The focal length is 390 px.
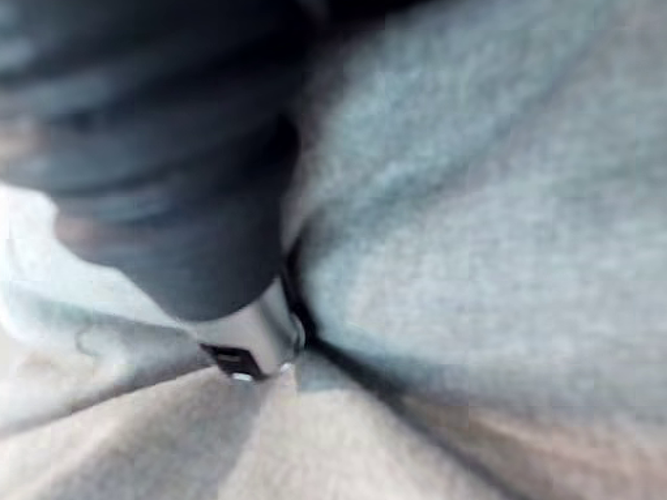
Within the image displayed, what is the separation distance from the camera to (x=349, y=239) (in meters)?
0.076

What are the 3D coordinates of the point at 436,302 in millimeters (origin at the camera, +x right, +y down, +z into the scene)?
(18, 9, 71)

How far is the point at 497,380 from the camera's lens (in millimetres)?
73

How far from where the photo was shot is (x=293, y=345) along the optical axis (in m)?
0.093

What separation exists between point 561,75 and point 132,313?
10.6 centimetres

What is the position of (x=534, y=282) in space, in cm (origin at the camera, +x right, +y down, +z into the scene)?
(3.0, 0.5, 6.4)

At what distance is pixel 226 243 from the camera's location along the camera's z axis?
2.50 inches

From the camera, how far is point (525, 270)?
6.4cm

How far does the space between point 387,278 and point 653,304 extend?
0.037 meters

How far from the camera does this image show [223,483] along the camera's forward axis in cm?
8.1

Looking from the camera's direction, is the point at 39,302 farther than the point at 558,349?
Yes

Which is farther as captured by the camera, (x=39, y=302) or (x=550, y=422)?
(x=39, y=302)

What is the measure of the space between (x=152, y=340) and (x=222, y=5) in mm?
92

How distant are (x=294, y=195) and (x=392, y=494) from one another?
0.189ft

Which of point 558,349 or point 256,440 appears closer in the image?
point 558,349

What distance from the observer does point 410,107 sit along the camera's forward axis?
0.064m

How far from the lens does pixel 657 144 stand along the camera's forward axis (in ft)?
0.170

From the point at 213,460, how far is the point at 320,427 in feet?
0.085

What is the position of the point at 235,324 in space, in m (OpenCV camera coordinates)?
(-0.020, 0.015, 0.079)

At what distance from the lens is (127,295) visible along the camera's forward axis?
10.0cm

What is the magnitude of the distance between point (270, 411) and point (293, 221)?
0.156 ft
